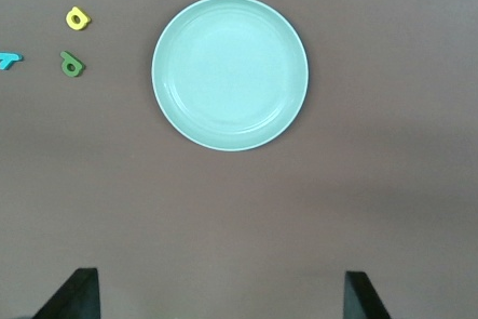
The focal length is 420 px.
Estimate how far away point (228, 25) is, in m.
0.534
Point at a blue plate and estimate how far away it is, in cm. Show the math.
Position in the image: (230, 62)
Edges: (152, 73), (308, 73)
Span in pixels = 308 − 152 = 156 px
Real span ≈ 19.9 cm
Distance = focal length × real span ÷ span in pixels = 420 × 19.9 ÷ 156 = 53.6 cm
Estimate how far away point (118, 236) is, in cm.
63.1
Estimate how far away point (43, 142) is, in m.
0.591
